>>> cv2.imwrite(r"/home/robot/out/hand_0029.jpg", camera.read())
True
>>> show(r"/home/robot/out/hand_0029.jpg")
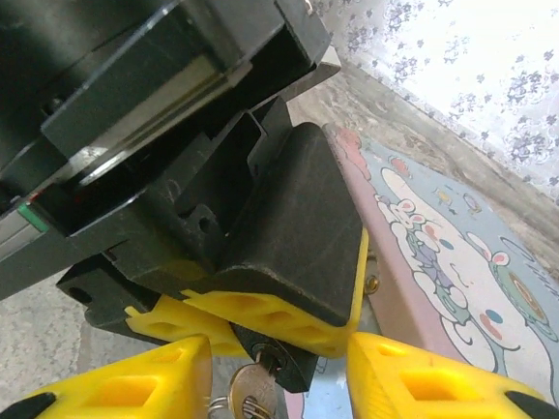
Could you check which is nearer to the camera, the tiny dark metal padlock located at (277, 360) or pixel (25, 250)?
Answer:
Pixel (25, 250).
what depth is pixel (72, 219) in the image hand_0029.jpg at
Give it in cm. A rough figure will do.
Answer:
Roughly 7 cm.
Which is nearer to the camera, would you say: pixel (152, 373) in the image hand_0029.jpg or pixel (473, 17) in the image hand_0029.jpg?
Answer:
Pixel (152, 373) in the image hand_0029.jpg.
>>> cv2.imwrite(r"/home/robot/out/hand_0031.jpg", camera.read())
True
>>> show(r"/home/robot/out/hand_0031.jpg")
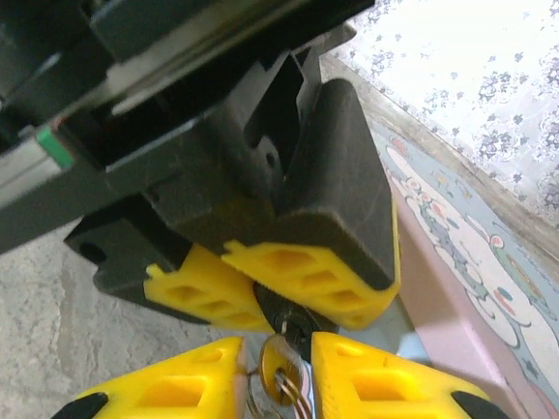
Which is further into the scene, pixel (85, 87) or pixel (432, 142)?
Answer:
Pixel (432, 142).
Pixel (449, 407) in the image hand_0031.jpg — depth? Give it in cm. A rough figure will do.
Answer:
Roughly 6 cm.
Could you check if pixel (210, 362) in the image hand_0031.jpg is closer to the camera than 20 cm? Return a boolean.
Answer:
True
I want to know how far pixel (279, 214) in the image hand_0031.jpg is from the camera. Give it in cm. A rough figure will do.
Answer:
Roughly 7 cm.
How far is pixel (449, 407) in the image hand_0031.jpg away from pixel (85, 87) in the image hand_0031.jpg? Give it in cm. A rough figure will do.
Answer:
Roughly 8 cm.
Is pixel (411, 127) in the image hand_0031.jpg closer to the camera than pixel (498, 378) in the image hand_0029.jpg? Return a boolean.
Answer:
False
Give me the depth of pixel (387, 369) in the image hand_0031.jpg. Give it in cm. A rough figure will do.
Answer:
Roughly 7 cm.
